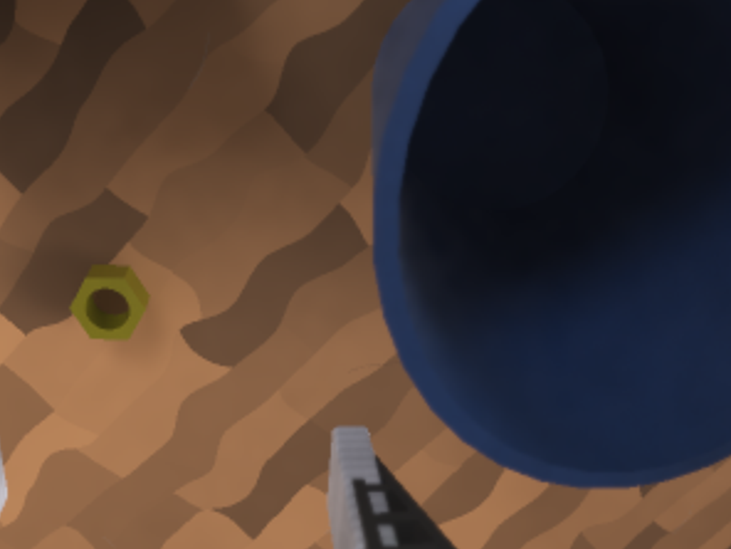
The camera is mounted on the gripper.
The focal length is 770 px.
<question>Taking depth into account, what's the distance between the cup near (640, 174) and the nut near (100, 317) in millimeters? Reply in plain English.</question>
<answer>Approximately 130 millimeters.</answer>
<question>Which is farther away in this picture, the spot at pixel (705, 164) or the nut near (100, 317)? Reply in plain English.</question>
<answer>The nut near (100, 317) is the more distant one.</answer>
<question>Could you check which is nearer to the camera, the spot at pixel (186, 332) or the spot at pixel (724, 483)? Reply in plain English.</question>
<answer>I'd say the spot at pixel (186, 332).</answer>
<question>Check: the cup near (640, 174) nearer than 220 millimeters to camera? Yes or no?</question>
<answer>yes</answer>
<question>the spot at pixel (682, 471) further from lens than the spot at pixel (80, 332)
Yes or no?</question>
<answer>no</answer>
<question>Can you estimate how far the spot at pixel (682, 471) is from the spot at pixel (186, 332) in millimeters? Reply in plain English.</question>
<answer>Approximately 122 millimeters.</answer>
